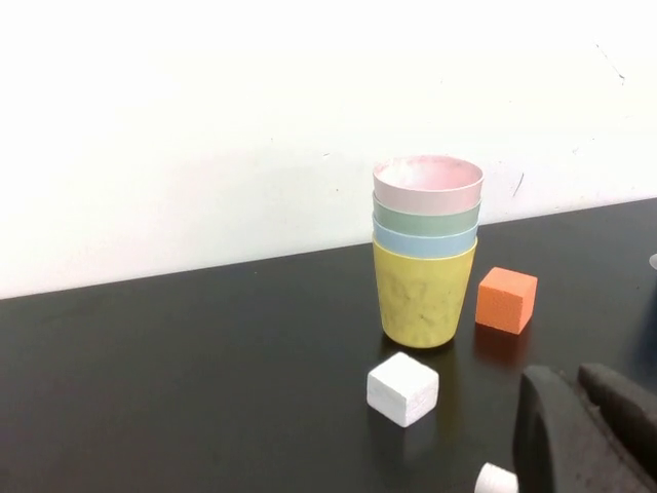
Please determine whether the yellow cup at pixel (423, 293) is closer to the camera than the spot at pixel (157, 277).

yes

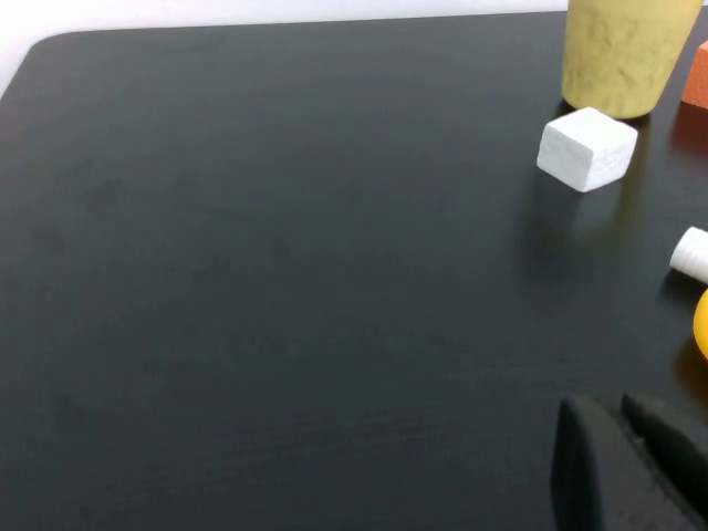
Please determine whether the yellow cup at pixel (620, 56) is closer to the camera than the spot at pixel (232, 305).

no

